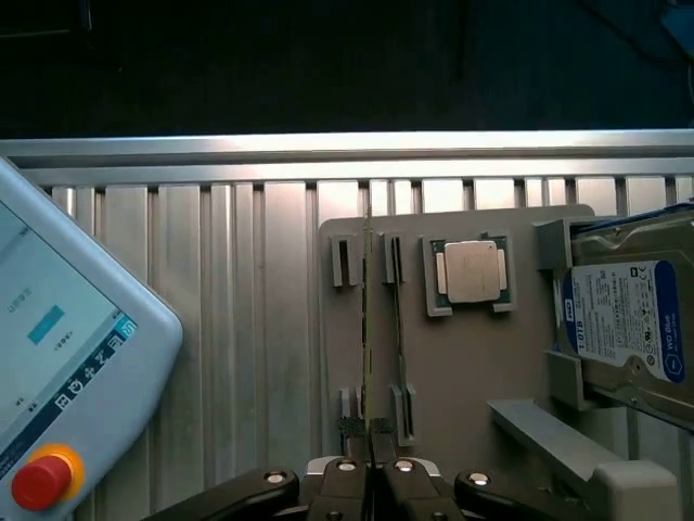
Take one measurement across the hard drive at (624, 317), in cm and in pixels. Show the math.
Actual size: about 10.2 cm
Opposite edges: (624, 219), (624, 403)
Size in the image = 403 - 219 = 184 px
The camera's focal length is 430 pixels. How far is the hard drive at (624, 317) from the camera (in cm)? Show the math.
Depth = focal length * actual size / size in the image = 430 * 10.2 / 184 = 23.8 cm
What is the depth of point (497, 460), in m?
0.304
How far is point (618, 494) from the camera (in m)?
0.172
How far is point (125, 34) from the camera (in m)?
1.186
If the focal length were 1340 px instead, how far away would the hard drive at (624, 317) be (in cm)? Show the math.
Depth = focal length * actual size / size in the image = 1340 * 10.2 / 184 = 74.3 cm
